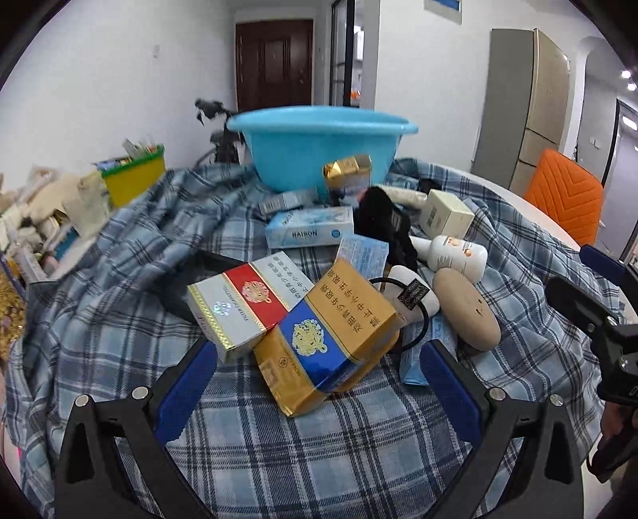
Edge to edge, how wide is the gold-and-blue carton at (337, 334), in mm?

Close to 59 mm.

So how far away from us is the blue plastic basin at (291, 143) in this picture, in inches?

The depth is 10.6 in.

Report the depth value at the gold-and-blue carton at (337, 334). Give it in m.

It's about 0.125 m away.

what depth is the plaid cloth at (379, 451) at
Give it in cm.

It's about 11.3 cm away.

